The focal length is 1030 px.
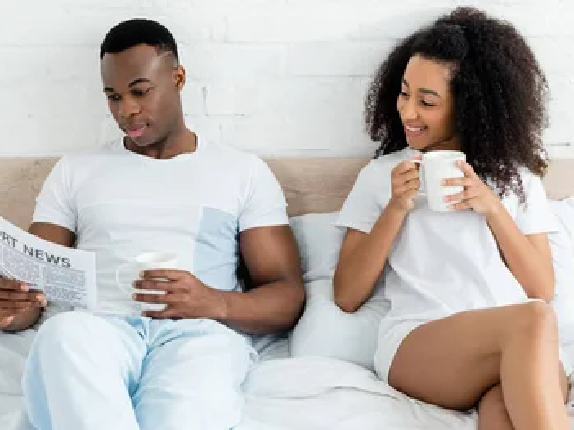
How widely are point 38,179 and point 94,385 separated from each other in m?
0.79

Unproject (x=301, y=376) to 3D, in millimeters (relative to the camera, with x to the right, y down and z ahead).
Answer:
(24, 262, 1664)

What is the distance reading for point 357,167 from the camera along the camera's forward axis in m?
2.11

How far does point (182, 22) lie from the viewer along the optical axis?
81.0 inches

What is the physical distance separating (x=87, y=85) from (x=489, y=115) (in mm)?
821

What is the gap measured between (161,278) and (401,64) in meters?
0.65

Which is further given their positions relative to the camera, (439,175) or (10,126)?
(10,126)

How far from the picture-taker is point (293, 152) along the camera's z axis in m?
2.13

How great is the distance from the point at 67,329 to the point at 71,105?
0.73 meters

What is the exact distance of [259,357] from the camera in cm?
187

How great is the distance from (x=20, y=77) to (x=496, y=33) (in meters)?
0.95

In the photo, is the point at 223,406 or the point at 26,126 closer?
the point at 223,406

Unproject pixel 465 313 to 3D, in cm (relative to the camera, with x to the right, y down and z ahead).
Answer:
(27, 15, 158)

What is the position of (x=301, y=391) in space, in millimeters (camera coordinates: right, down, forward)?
(23, 281, 1635)

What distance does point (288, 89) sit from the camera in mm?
2094

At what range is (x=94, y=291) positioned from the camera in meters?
1.56

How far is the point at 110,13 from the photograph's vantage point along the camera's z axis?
6.74 feet

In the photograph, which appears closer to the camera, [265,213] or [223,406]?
[223,406]

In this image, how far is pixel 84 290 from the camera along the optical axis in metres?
1.56

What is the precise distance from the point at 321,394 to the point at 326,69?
734 mm

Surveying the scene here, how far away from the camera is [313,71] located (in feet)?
6.82
